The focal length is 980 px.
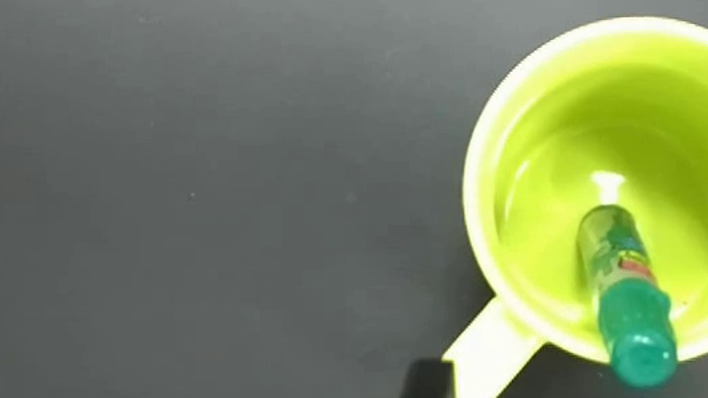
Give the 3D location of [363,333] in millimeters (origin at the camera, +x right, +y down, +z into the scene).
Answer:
(3, 46, 336)

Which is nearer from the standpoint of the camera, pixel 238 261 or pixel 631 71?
pixel 631 71

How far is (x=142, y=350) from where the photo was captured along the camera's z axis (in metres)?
0.349

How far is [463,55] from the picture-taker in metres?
0.342

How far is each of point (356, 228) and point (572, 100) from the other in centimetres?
9.1

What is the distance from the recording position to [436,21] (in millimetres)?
345

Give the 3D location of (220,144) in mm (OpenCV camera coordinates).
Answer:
(-44, -18, 353)

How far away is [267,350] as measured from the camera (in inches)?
13.43

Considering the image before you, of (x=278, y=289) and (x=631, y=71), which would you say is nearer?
(x=631, y=71)

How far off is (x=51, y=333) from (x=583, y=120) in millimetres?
194

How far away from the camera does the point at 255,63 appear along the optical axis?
0.355 metres

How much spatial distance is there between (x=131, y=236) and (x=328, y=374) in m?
0.082

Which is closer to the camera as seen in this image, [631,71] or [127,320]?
[631,71]

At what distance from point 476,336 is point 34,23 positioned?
206 millimetres

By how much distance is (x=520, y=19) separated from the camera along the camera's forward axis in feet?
1.116

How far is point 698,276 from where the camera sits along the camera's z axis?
30.5 centimetres

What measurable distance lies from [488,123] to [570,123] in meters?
0.087

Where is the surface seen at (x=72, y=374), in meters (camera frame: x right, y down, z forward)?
(-0.093, 0.060, 0.352)

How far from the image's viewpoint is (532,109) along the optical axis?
0.863 ft

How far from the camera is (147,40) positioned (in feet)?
1.188
